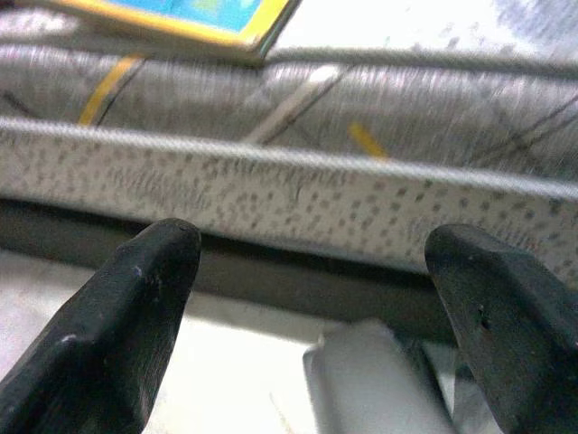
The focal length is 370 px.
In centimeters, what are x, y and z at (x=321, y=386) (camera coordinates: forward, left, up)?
(21.0, -1.7, -9.6)

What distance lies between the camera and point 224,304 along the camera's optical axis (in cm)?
55.4

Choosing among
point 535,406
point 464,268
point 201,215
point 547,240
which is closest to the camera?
point 535,406

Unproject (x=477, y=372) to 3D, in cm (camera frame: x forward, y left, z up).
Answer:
(7.9, -4.0, -3.3)

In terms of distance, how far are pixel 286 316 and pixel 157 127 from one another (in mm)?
344

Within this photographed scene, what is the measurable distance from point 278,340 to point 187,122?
35.1cm

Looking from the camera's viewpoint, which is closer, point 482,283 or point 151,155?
point 482,283

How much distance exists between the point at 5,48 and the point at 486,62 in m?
0.342

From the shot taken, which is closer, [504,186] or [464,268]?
[464,268]

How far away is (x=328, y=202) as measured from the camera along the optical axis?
0.983 ft

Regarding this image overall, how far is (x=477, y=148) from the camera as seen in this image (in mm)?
222

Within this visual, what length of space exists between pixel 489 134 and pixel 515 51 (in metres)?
0.045

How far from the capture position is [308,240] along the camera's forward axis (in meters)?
0.366

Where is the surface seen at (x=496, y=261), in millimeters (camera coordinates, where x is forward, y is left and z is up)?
(72, -40, -8)

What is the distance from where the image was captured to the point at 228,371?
50.5 centimetres

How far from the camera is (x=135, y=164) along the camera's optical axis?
327mm

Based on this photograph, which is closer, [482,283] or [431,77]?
[482,283]

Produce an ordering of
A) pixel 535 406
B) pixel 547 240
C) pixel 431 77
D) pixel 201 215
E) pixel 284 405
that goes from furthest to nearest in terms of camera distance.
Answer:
pixel 284 405
pixel 201 215
pixel 547 240
pixel 431 77
pixel 535 406

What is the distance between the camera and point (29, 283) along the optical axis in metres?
0.615

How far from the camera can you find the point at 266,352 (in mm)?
513

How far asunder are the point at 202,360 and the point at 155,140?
345 millimetres

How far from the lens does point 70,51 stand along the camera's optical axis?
0.274 meters

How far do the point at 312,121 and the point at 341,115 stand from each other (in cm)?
2.1
